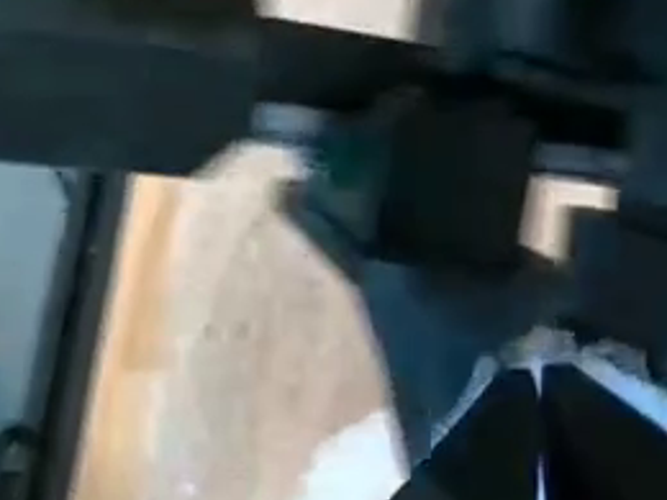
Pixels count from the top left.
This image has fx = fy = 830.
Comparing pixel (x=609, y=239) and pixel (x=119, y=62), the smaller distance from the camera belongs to pixel (x=119, y=62).
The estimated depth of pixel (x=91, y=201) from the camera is 31.3 centimeters.
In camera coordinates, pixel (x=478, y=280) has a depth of 13.1 centimeters.
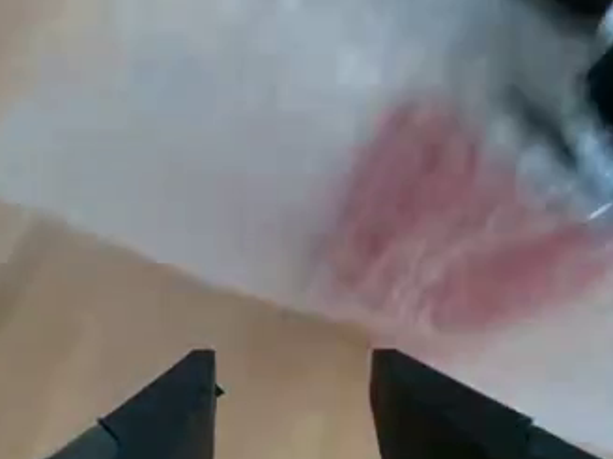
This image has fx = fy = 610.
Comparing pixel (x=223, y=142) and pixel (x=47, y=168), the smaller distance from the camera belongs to pixel (x=47, y=168).
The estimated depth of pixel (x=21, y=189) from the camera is 20.3 centimeters.
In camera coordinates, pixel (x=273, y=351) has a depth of 21.7 centimeters.
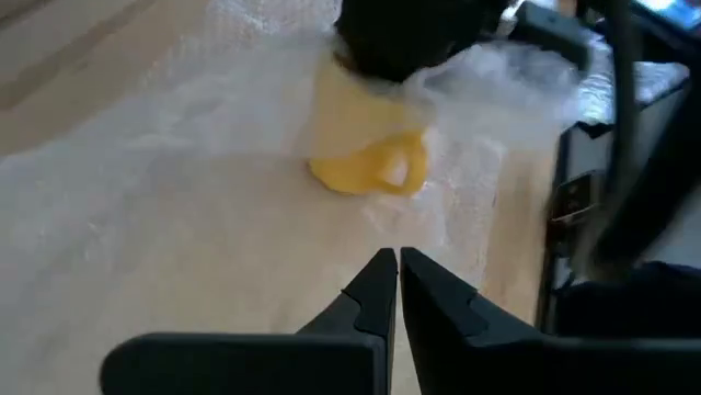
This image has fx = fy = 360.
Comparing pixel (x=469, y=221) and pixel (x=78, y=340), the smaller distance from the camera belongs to pixel (x=78, y=340).
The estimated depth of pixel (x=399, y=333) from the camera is 24.1 centimeters.
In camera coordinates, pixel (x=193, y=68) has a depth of 27.8 centimeters.
